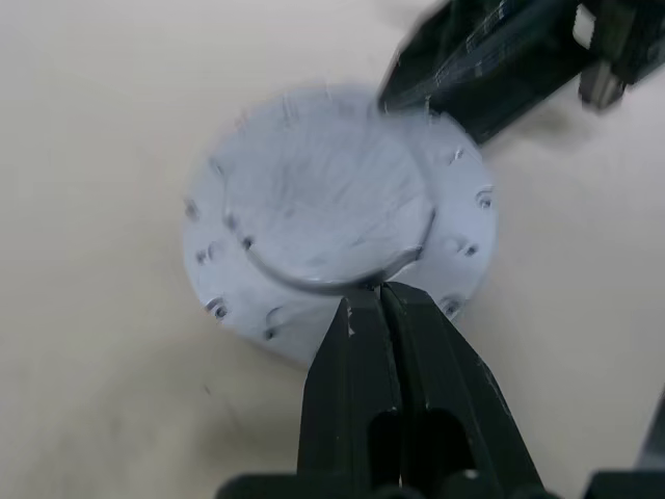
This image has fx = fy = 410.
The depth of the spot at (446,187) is 12.0cm.
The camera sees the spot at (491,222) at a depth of 11.8cm.
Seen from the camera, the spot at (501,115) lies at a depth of 13.9cm.
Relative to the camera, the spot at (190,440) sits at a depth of 11.1cm.
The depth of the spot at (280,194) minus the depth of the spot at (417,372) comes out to 5.4cm.
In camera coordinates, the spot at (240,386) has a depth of 11.9cm.
